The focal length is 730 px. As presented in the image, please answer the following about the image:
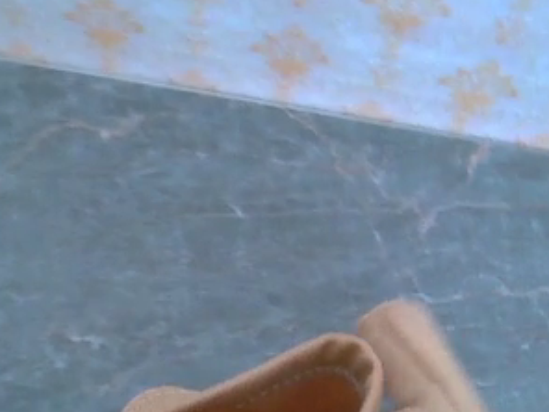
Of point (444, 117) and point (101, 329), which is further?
point (444, 117)

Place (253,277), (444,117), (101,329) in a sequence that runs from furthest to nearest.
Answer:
(444,117), (253,277), (101,329)

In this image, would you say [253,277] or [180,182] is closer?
[253,277]

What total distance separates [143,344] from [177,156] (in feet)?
0.488

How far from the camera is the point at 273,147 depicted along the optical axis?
0.556m

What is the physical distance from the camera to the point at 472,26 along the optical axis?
0.515m

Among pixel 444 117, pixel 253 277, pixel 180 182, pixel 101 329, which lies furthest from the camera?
pixel 444 117

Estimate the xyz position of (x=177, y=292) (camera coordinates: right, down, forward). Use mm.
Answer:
(-65, 58, 482)

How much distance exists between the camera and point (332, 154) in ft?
1.830

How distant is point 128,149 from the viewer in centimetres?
53.9

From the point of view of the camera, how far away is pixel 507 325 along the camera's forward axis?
49.8 cm

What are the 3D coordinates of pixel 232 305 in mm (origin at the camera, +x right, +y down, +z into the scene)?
(-28, 66, 481)

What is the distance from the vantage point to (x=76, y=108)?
554 millimetres

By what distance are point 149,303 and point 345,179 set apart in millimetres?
174

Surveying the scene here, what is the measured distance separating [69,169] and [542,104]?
0.354 m

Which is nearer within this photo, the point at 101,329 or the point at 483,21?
the point at 101,329

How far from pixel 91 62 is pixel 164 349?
24.3 cm

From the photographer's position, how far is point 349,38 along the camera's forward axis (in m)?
0.537

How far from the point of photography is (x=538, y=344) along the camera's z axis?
1.616ft

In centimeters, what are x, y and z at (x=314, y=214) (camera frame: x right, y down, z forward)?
(2.8, 0.7, 52.8)

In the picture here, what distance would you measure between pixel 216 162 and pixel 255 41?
0.093 meters

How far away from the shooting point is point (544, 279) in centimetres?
52.1

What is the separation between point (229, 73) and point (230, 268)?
0.164 meters
